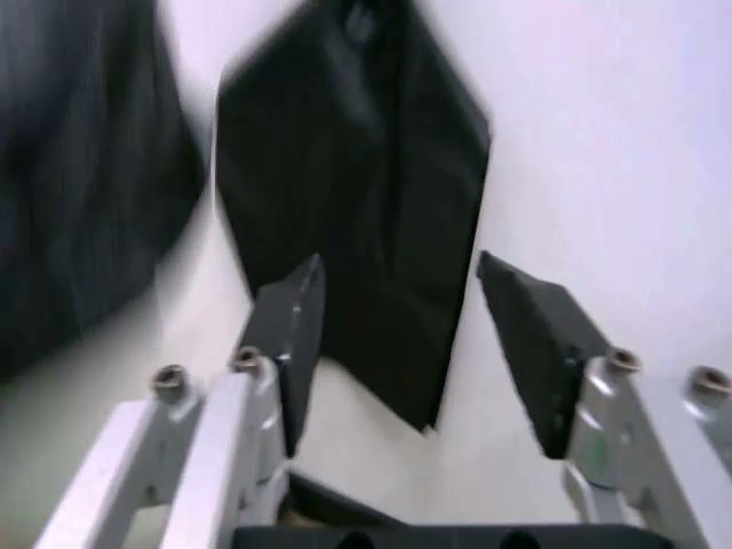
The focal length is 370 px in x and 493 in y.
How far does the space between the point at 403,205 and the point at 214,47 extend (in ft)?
0.905

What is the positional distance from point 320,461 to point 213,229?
288 mm

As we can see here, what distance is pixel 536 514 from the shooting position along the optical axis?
459 mm

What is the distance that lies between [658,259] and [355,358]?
12.77 inches

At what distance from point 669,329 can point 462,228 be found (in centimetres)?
22.8

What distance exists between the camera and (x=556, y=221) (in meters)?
0.380

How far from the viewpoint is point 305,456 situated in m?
0.544

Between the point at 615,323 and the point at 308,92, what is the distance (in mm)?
371

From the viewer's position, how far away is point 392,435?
49.2 cm

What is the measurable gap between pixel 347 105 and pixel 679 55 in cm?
30.3

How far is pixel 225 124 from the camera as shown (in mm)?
412

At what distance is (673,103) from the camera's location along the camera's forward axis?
0.332 m

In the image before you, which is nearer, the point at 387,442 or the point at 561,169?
the point at 561,169

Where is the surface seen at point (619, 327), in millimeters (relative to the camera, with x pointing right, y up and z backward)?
(270, -40, -385)

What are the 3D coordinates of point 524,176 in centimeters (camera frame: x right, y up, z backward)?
(16.8, 7.8, -38.0)

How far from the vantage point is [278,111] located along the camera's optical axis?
0.402m

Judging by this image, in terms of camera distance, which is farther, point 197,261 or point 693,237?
point 197,261

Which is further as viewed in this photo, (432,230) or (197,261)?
(197,261)

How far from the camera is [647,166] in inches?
13.66

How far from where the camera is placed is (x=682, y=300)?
0.363 m

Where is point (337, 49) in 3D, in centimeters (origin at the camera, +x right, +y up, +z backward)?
(-2.4, 17.5, -37.9)
